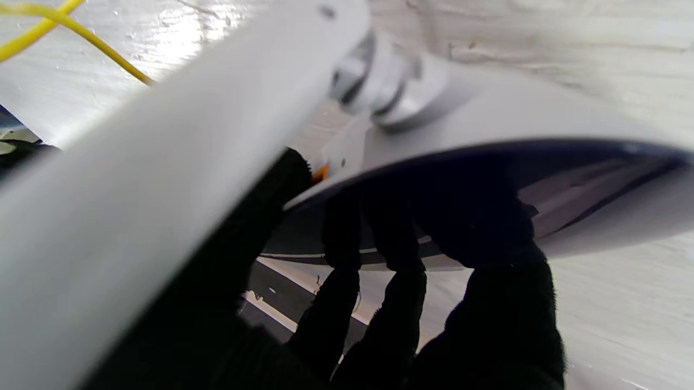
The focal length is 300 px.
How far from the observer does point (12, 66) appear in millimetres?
332

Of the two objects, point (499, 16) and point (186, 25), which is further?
point (186, 25)

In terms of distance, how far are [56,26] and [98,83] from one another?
0.163ft

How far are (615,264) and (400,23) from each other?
0.148 m

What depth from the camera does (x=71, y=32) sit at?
8.73 inches

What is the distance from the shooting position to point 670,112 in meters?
0.088

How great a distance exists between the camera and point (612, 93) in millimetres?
92

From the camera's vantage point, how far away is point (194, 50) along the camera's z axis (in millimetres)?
171

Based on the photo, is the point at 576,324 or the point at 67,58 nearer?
the point at 576,324

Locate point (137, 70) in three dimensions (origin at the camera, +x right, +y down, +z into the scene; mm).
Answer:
(-151, -92, 213)

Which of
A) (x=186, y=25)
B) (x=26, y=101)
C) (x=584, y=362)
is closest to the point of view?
(x=186, y=25)

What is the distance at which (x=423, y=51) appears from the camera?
0.361ft

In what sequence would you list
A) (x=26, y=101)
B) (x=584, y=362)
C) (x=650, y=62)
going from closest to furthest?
(x=650, y=62)
(x=584, y=362)
(x=26, y=101)

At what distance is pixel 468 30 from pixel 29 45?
0.396 metres

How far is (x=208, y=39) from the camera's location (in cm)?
15.9

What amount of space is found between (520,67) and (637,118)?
40 mm

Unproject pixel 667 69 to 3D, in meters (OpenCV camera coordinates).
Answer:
(0.091, -0.036, 0.081)

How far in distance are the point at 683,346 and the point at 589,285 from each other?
66 mm

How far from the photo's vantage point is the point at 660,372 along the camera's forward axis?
0.611ft

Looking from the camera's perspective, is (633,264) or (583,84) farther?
(633,264)

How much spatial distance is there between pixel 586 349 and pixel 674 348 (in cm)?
5.1

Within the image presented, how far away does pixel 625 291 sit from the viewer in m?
0.150

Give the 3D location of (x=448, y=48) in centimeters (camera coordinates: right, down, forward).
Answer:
(3.7, -5.3, 10.5)
